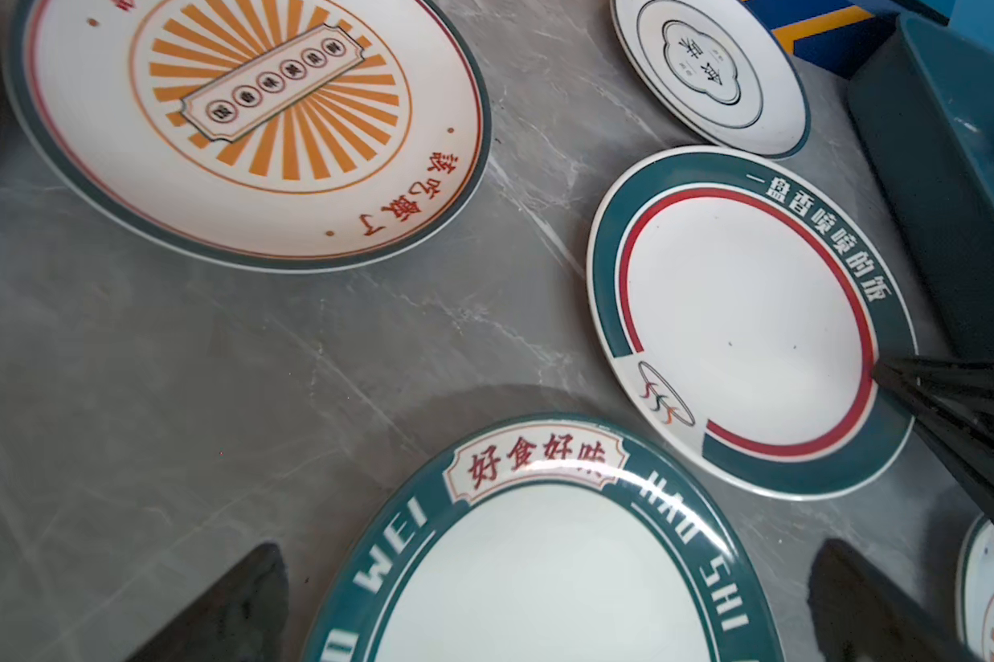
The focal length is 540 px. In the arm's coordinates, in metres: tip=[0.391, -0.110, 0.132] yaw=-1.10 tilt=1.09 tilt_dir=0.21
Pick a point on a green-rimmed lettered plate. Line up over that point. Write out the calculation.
Green-rimmed lettered plate: at (536, 627)
Going straight down, the gripper lands at: (411, 596)
Offset right in the image ≈ 0.046 m
Offset up in the image ≈ -0.008 m
Image right, in the arm's axes = (cos(yaw), sin(yaw)) = (cos(-1.10), sin(-1.10)) = (0.454, -0.891)
Image up, in the arm's axes = (-sin(yaw), cos(yaw)) = (0.891, 0.454)
Move = offset right × image right + offset up × image up = 0.046 × (0.454, -0.891) + (-0.008) × (0.891, 0.454) = (0.014, -0.045) m
Goal = tip + move = (0.391, -0.110) + (0.014, -0.045) = (0.405, -0.155) m
Distance to move = √(0.014² + (-0.045)²) = 0.047 m
Lined up before moving (within 0.02 m)? 0.047 ≥ 0.02, so no
